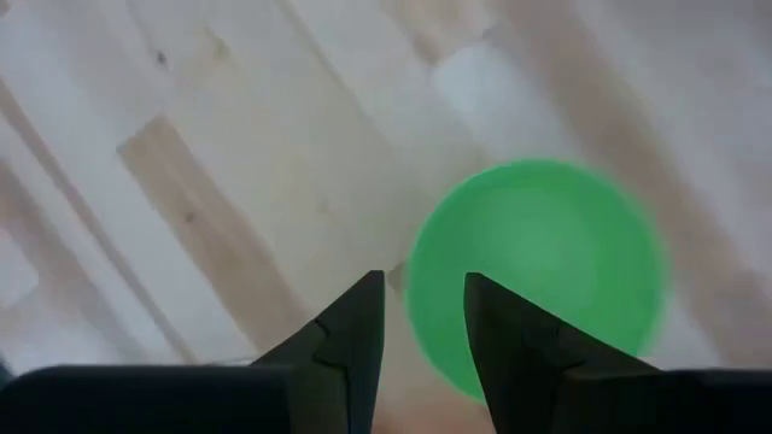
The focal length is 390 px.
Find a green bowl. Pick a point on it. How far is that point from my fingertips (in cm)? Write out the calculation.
Where the fingertips would meet: pixel (426, 288), depth ≈ 10.9 cm
Green bowl: pixel (537, 277), depth ≈ 20.7 cm
Forward = object depth - fingertip depth = 20.7 - 10.9 = 9.8 cm
Right of the fingertips ≈ 6.8 cm
Down from the fingertips ≈ 1.1 cm
Total distance = sqrt(forward^2 + right^2 + down^2) = sqrt(9.8^2 + 6.8^2 + 1.1^2) = 12.0 cm
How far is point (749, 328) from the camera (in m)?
0.216
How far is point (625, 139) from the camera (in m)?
0.214
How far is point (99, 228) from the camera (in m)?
0.240
